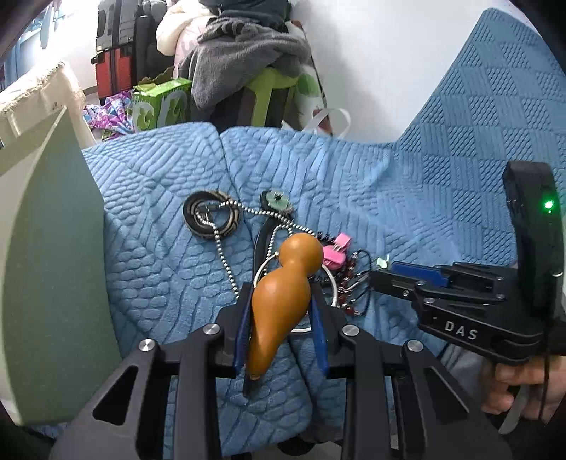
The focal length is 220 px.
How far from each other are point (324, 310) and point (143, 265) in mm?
137

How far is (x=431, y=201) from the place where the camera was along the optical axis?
1.087 feet

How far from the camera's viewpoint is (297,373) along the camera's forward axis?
12.8 centimetres

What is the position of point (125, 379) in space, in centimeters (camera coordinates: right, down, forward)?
(-5.2, 4.9, 4.6)

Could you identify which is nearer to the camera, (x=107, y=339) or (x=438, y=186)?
(x=107, y=339)

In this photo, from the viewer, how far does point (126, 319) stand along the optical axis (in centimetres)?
11.7

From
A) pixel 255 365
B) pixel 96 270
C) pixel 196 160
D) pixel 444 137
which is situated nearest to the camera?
pixel 255 365

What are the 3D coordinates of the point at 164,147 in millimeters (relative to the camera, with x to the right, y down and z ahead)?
(-140, -104, 222)

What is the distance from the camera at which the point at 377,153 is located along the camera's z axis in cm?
37.0

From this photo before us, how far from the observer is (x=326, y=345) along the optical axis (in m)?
0.072

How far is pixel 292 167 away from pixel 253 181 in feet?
0.184

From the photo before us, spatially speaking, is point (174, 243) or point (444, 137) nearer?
point (174, 243)

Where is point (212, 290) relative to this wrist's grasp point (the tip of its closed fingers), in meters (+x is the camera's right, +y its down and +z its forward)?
(-0.048, 0.006, 0.018)

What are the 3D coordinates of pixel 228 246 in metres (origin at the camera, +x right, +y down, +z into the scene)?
(-0.042, 0.010, 0.172)

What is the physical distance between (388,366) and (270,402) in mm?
93

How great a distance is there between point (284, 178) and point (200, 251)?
0.125m

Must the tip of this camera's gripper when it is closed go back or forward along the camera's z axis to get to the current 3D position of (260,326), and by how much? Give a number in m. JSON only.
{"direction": "back", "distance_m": 0.040}

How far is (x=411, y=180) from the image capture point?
356 mm

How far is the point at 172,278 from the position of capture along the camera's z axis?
145 mm

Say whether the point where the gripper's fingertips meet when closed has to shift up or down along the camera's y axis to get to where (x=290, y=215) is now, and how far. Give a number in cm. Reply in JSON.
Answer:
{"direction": "up", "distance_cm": 5.2}

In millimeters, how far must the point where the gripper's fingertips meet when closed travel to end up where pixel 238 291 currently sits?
39

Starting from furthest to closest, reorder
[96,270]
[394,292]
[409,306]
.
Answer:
1. [409,306]
2. [394,292]
3. [96,270]

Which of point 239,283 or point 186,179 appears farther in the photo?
point 186,179

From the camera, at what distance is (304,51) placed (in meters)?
0.415

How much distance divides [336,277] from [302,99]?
26.41 inches

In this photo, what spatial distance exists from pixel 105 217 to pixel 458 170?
0.516m

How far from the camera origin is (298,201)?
220 millimetres
